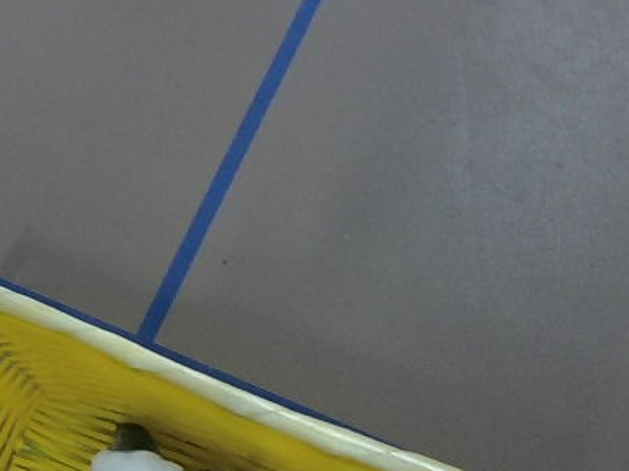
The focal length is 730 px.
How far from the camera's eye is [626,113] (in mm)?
389

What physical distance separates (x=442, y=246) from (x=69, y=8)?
25.3 cm

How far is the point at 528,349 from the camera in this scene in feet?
1.151

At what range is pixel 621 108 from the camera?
0.390 m

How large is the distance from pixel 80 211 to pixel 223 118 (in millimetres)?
91

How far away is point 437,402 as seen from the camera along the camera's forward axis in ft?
1.129

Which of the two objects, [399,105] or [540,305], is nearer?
[540,305]

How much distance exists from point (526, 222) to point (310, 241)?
0.106 m

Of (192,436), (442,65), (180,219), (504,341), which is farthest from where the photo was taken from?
(442,65)

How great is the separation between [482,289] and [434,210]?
46 millimetres

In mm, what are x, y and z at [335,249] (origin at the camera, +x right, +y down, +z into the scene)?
(10, 7, 369)

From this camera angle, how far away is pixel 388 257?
36.7 centimetres

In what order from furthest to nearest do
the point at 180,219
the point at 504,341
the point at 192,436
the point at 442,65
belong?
the point at 442,65
the point at 180,219
the point at 504,341
the point at 192,436

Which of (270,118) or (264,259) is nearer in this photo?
(264,259)

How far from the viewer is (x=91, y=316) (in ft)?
1.182

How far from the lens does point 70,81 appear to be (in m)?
0.405

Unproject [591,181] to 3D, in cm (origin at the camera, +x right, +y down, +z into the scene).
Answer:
(13.6, -2.6, 37.7)

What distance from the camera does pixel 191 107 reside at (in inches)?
15.65

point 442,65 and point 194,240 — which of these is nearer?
point 194,240

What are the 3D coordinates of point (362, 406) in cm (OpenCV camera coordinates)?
(2.2, 8.0, 34.4)

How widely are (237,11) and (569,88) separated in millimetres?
182

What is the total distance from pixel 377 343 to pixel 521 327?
0.222 feet

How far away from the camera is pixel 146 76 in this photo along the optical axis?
15.91 inches
